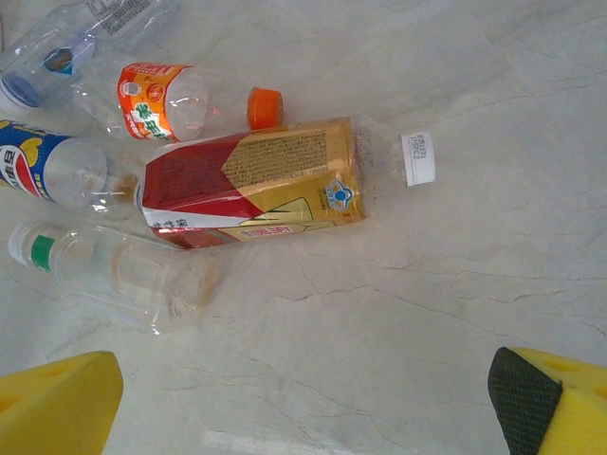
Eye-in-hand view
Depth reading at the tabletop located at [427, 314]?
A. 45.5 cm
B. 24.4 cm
B
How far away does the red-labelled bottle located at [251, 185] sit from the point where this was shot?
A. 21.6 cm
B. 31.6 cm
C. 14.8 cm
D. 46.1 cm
A
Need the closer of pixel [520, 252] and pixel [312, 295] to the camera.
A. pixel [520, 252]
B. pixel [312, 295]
A
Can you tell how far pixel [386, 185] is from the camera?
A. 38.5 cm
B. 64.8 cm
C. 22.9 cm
C
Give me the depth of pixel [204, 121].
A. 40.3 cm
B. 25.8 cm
B
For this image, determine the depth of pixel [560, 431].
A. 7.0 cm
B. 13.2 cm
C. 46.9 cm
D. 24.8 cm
A
